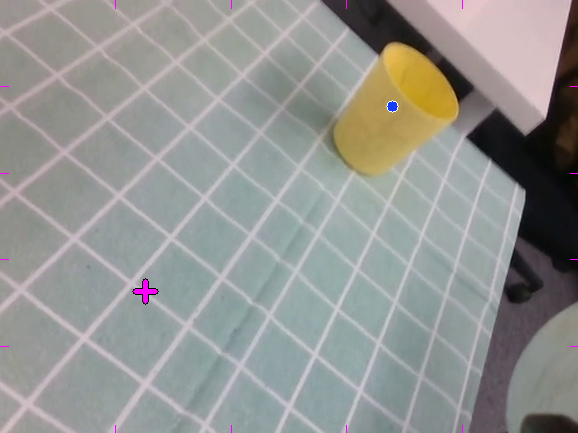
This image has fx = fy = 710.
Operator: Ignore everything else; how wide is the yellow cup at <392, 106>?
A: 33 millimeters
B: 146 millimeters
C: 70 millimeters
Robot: C
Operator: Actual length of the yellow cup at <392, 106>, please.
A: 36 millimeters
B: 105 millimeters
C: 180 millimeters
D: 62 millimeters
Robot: B
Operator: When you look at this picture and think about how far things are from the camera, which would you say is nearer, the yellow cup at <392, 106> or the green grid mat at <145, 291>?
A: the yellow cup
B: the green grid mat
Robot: B
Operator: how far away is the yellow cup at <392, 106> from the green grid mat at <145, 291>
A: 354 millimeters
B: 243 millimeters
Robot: B
